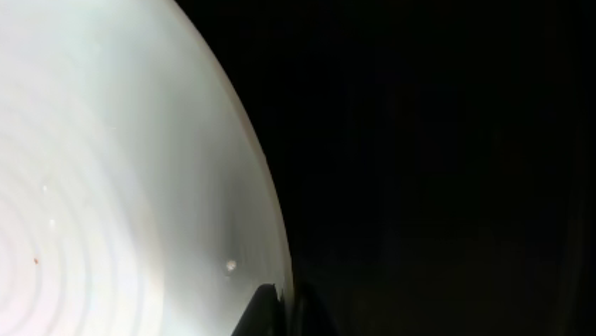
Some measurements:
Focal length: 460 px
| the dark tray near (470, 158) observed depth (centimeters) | 13.7 |
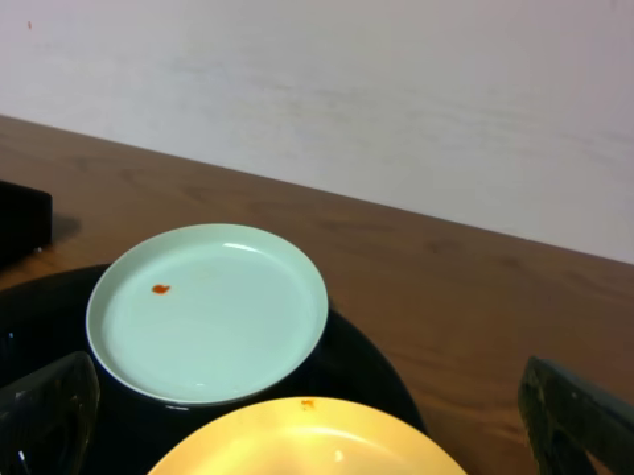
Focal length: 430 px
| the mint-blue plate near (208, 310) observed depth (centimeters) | 35.0 |
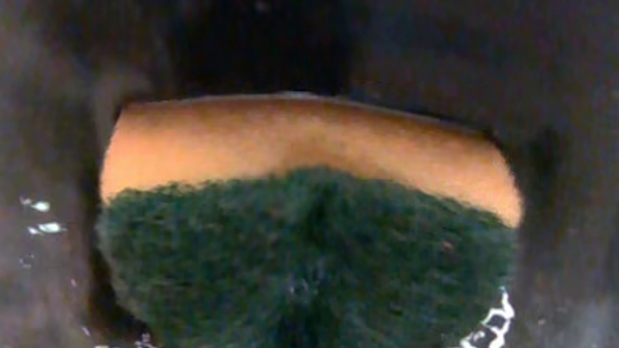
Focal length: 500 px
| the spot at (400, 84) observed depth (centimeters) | 8.4 |
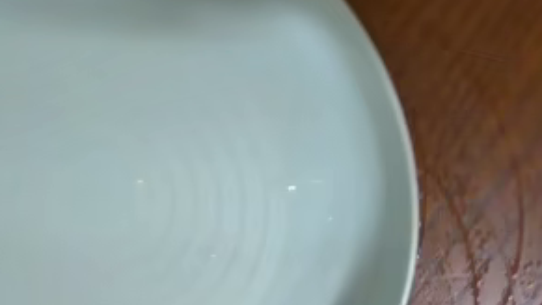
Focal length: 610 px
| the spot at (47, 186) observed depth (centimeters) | 18.4 |
